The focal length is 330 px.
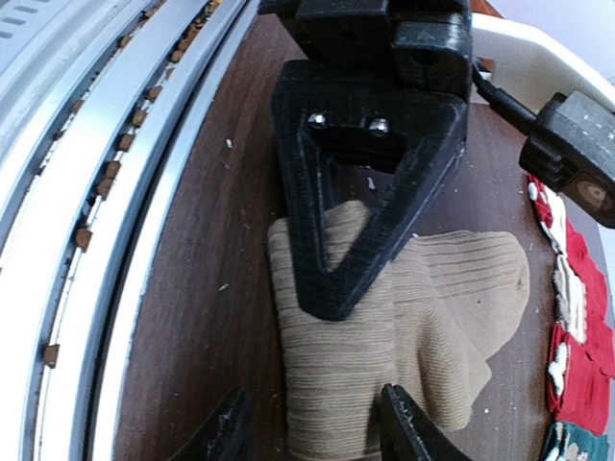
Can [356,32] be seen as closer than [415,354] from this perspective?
Yes

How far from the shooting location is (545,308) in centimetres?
23.8

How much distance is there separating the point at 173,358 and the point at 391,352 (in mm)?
74

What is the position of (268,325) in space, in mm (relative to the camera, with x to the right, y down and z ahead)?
(-16, 37, 120)

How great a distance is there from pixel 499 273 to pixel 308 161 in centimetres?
13.8

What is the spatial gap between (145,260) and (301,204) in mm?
59

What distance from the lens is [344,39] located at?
0.086m

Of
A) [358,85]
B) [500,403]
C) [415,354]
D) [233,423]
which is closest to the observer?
[233,423]

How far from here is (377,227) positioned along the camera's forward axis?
0.098 metres

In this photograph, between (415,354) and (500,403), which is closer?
(415,354)

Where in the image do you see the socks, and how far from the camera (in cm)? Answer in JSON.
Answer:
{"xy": [384, 346], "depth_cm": 10.1}

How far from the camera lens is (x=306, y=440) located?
0.308 ft

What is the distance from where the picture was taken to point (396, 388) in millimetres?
86

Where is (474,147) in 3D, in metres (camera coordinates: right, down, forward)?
(0.142, -0.071, 0.255)

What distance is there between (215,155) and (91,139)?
0.177 ft

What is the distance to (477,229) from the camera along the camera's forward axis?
213mm

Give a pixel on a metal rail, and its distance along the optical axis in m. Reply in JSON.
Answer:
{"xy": [115, 192], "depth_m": 0.107}

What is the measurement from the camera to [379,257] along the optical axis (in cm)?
9.8

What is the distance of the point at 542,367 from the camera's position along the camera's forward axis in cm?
21.0
